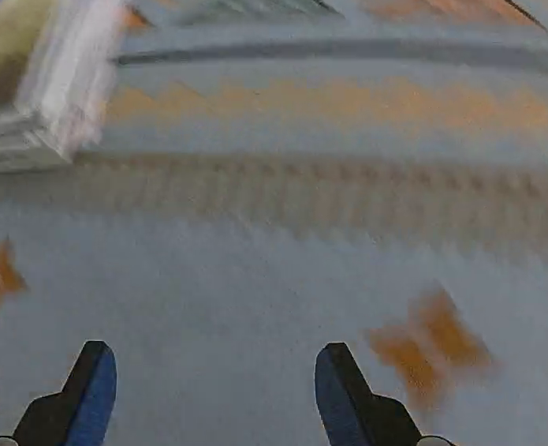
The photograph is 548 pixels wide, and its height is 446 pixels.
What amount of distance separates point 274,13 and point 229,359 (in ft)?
0.524

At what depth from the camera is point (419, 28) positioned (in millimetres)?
199

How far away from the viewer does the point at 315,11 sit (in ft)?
0.707

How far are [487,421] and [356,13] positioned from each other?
17.7 centimetres

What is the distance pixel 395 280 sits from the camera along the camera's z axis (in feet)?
0.542

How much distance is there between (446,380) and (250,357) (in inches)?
2.72

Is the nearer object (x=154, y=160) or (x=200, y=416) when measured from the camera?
(x=200, y=416)

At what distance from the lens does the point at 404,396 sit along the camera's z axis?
0.151 m

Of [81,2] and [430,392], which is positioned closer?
[430,392]

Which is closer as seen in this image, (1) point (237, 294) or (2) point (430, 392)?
(2) point (430, 392)

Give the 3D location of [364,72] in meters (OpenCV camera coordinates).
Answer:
(0.039, -0.063, 0.197)

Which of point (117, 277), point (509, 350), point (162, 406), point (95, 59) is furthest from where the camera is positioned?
point (95, 59)

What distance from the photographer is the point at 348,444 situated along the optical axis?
89 millimetres

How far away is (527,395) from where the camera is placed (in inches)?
5.52

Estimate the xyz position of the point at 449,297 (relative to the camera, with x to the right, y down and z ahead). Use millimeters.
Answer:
(61, 25, 158)

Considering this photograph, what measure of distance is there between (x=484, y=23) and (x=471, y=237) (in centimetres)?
10.2

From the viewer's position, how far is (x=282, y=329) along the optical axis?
16.8 cm

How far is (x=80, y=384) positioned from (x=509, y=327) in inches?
5.29

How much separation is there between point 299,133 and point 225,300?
72 millimetres

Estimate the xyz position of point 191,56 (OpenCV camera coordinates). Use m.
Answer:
(-0.039, -0.081, 0.224)

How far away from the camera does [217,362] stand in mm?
169

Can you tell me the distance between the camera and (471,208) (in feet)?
0.548

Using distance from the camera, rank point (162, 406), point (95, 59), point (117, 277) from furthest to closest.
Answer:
1. point (95, 59)
2. point (117, 277)
3. point (162, 406)
